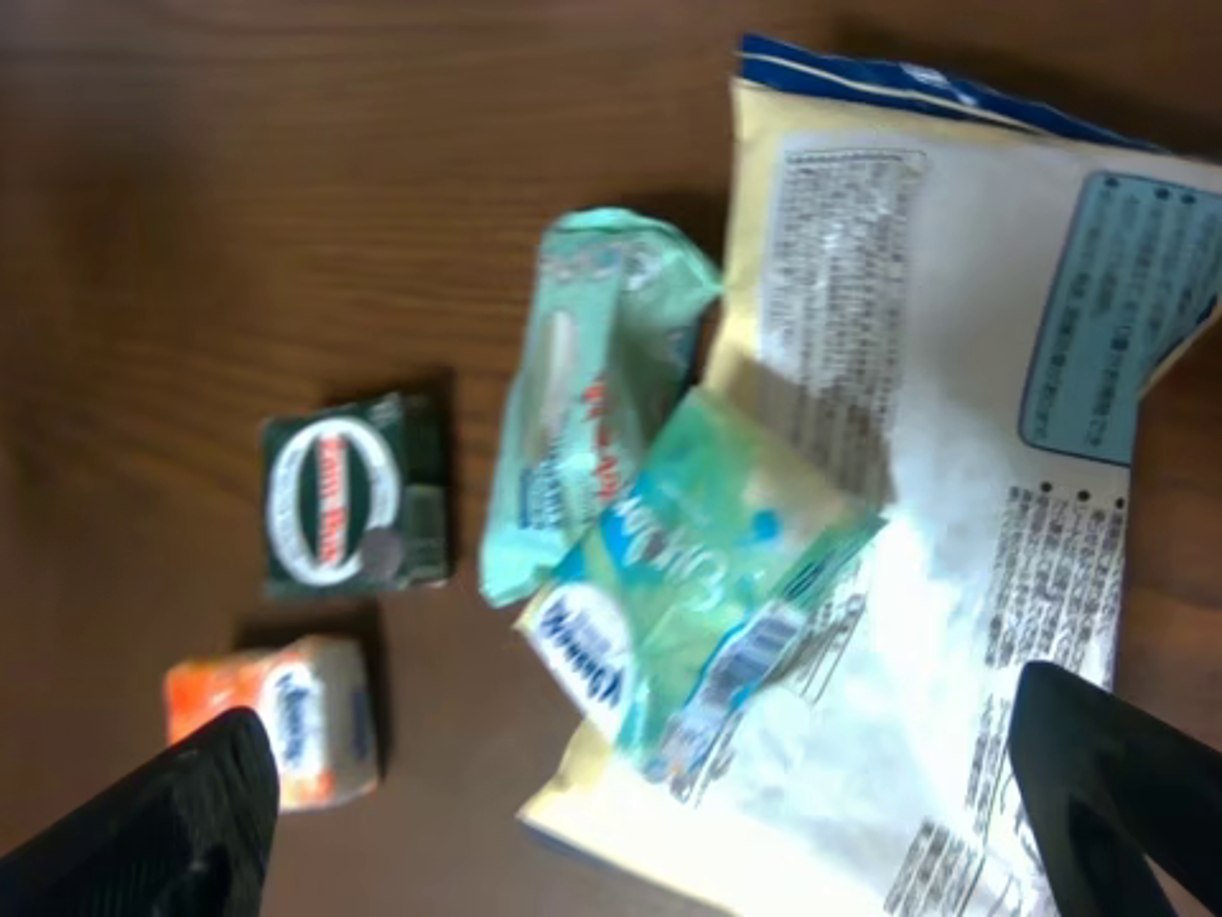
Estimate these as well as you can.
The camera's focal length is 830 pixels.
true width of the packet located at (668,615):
5.0 cm
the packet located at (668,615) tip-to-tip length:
7.2 cm
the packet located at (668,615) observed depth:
17.1 cm
